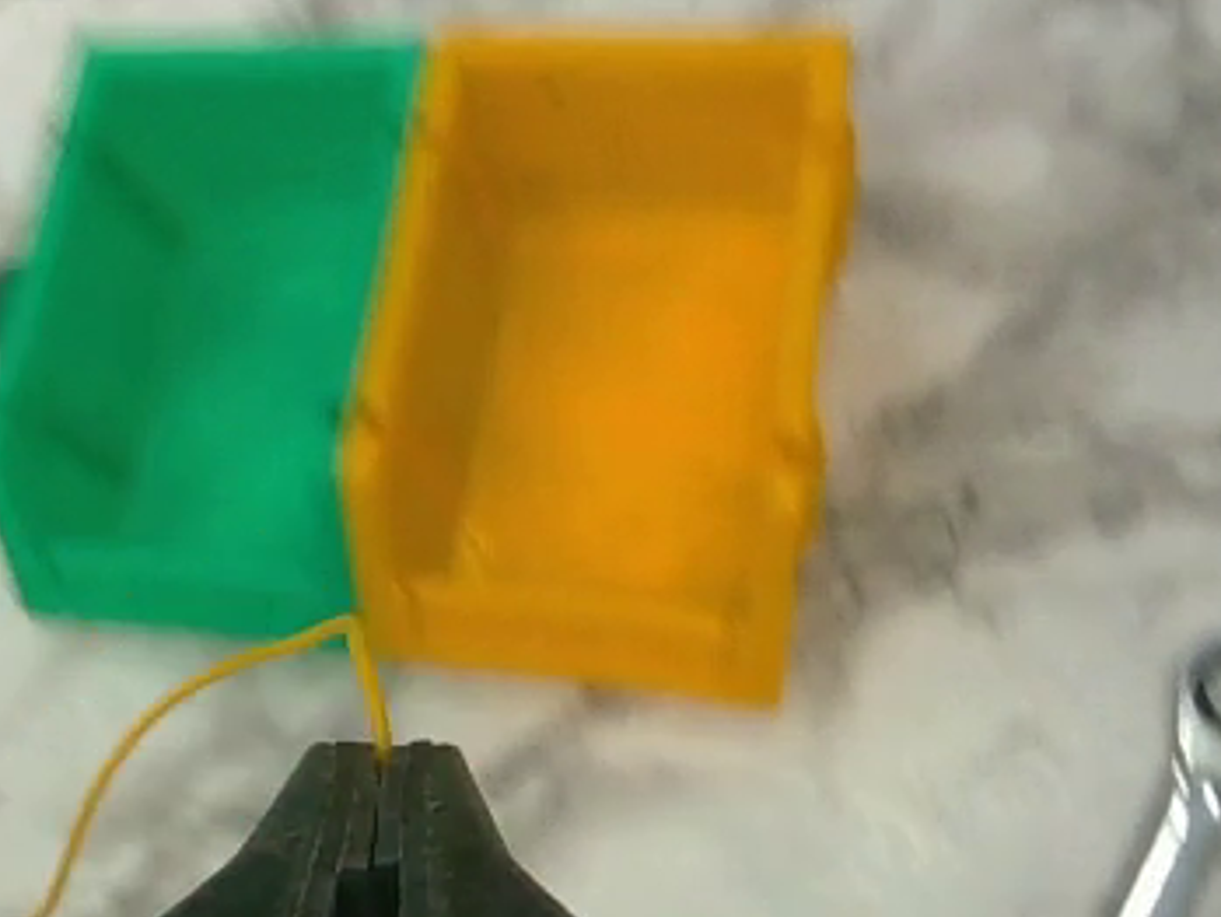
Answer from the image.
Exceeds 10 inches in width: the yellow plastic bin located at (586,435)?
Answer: no
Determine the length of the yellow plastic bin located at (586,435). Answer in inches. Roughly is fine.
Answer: Approximately 7 inches.
